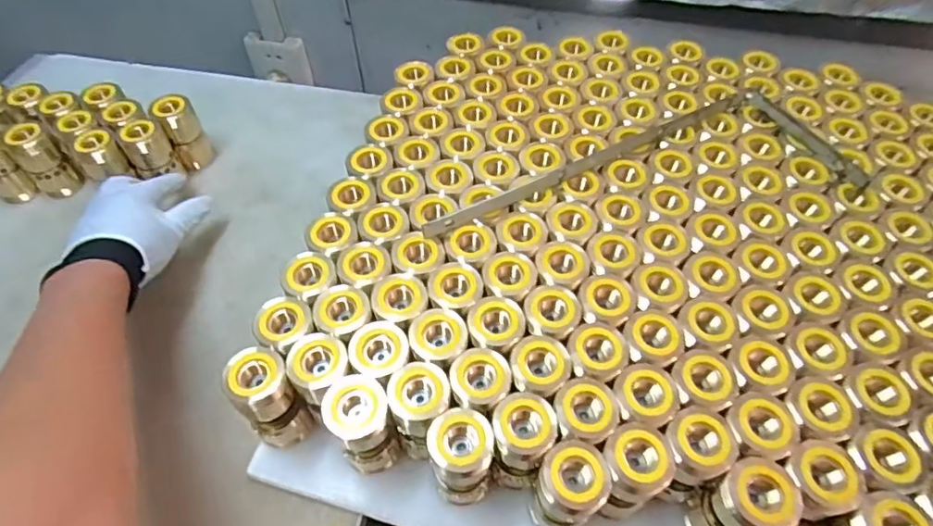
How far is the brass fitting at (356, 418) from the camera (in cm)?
38.9
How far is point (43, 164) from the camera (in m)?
0.56
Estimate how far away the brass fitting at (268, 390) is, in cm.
40.1
